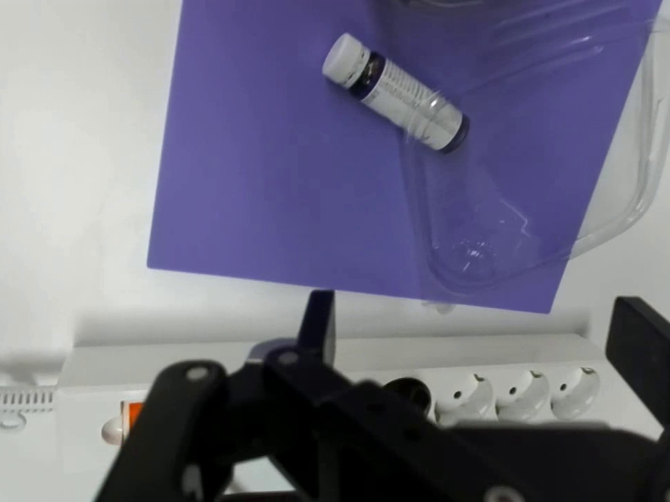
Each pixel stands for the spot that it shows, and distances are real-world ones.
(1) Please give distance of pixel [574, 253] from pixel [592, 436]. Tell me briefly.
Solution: About 28.4 centimeters.
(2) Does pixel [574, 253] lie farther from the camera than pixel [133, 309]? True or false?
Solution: true
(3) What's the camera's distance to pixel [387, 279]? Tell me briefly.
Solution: Depth: 30.8 centimeters.
